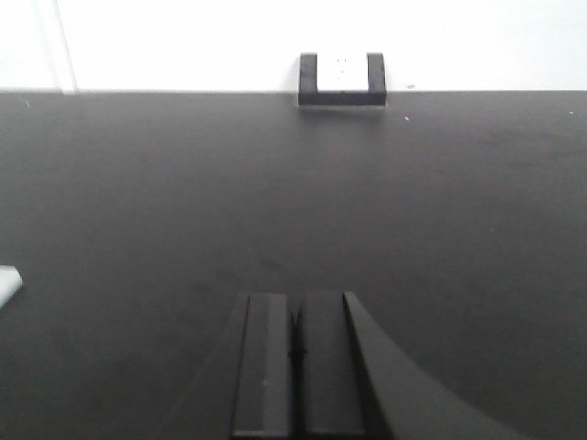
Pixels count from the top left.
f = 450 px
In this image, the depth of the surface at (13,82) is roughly 86.0 centimeters.
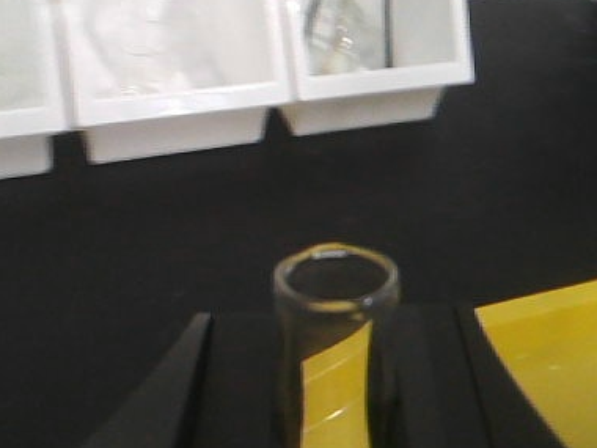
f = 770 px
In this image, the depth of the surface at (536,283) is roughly 53.5 centimeters.
